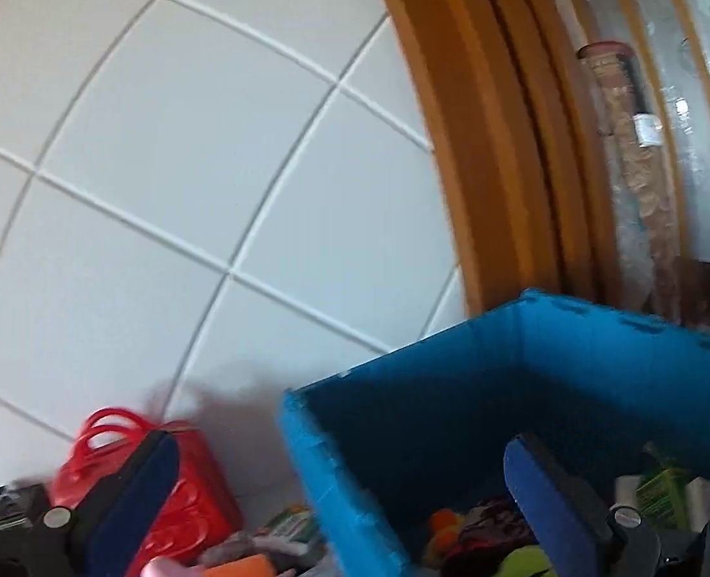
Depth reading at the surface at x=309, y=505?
About 623 millimeters.
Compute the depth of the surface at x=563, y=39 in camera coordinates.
About 741 millimeters.
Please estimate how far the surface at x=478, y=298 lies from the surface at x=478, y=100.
About 400 millimeters.
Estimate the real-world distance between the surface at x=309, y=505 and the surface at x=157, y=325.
About 420 millimeters.
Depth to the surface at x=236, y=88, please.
About 631 millimeters.
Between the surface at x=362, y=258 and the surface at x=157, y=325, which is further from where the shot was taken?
The surface at x=362, y=258.
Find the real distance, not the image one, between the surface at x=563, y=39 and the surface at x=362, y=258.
About 774 millimeters.
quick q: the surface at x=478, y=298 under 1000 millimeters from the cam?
Yep.
